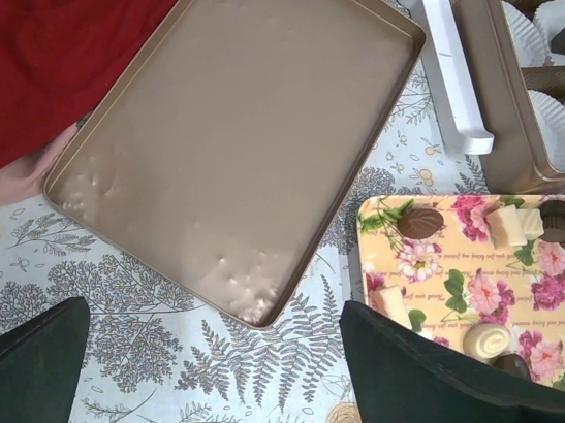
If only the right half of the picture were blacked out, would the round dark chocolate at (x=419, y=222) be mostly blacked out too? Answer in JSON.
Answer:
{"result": "yes"}
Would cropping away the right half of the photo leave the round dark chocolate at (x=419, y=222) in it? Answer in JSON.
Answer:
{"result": "no"}
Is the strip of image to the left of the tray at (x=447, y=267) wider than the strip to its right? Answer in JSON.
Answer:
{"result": "yes"}
